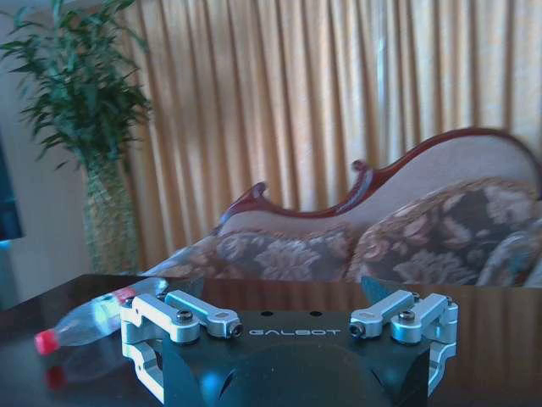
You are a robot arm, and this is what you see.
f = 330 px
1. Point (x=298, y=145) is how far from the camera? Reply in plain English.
The distance between the lens and point (x=298, y=145) is 2.37 m.
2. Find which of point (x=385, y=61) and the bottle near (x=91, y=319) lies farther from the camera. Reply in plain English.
In terms of distance to the camera, between point (x=385, y=61) and the bottle near (x=91, y=319) the larger belongs to point (x=385, y=61).
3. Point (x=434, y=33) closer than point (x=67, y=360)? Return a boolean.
false
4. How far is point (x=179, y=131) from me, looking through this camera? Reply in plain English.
The camera sees point (x=179, y=131) at a depth of 2.65 m.
